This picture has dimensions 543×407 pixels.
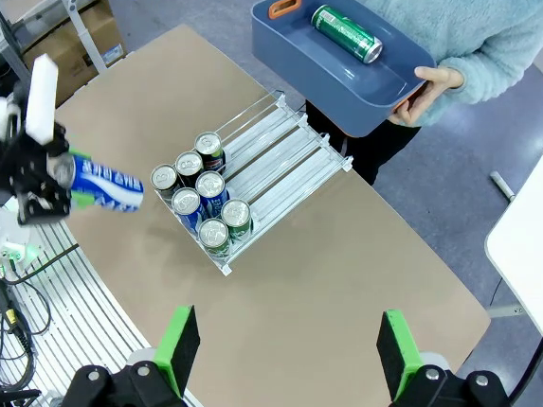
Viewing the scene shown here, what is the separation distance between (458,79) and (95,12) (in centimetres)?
199.7

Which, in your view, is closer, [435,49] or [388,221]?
[435,49]

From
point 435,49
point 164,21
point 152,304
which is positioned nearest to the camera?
point 435,49

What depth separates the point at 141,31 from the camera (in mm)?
2014

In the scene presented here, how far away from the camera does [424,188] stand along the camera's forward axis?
69.65 inches

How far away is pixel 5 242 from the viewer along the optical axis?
0.722m

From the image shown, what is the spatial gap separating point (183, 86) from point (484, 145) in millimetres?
1921

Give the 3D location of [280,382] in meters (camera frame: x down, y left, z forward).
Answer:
(0.358, -0.015, 0.618)

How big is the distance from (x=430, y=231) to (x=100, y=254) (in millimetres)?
1589

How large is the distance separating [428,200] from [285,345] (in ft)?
4.662

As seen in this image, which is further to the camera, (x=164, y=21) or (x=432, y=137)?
(x=164, y=21)

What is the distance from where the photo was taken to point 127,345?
74.9 cm

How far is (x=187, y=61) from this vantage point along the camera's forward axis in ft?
2.886

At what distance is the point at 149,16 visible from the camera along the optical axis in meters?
2.068

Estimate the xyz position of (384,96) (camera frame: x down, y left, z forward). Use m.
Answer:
(-0.202, -0.207, 0.591)

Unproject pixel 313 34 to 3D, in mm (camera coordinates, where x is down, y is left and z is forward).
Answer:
(-346, -82, 635)

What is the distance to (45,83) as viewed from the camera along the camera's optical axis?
226mm

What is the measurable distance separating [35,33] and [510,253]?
8.652 ft

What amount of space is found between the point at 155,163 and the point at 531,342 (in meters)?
2.140

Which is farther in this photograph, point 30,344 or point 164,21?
point 164,21

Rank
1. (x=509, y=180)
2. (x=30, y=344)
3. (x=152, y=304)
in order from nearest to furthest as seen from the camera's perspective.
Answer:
1. (x=152, y=304)
2. (x=30, y=344)
3. (x=509, y=180)

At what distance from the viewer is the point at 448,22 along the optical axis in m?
0.525

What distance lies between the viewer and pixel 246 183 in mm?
754
